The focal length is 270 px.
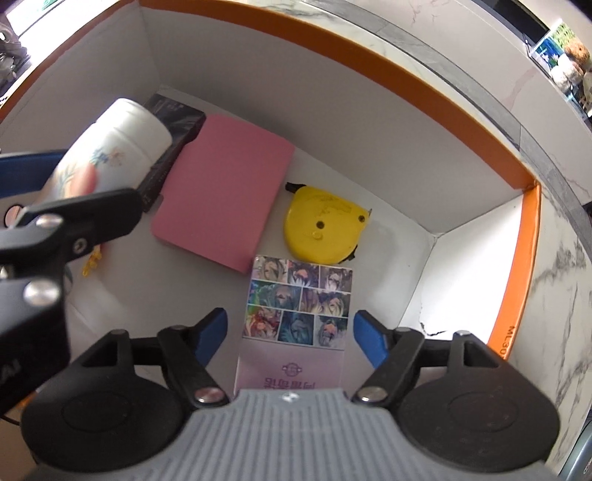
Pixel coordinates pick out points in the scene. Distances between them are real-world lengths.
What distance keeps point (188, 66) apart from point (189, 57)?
11 mm

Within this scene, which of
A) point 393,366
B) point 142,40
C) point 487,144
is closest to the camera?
point 393,366

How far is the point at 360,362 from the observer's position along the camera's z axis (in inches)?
7.02

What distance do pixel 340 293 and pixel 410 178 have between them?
87mm

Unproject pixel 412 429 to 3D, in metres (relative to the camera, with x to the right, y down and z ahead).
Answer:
(0.024, 0.036, 0.043)

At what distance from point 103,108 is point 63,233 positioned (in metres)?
0.177

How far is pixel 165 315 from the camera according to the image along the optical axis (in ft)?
0.558

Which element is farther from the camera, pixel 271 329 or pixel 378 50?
pixel 378 50

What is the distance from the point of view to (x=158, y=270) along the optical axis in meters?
0.176

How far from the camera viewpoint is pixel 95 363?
64 mm

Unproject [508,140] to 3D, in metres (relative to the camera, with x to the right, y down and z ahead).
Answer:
(0.289, -0.145, 0.264)

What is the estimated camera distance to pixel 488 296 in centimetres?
10.5

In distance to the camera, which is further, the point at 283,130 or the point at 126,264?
the point at 283,130

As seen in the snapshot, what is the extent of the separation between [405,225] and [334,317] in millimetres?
98

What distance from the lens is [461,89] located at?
84.3 centimetres

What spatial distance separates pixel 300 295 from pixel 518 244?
0.405ft

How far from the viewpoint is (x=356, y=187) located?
0.674 ft

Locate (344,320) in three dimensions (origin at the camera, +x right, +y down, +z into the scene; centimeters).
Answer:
(3.2, 4.2, 16.0)

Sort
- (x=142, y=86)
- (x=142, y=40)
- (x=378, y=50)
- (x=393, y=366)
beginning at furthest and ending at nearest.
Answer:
(x=378, y=50)
(x=142, y=86)
(x=142, y=40)
(x=393, y=366)

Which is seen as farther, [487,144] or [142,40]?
[142,40]

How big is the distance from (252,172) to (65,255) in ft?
0.458

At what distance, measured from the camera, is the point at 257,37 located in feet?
0.397

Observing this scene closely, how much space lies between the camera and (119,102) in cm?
9.2
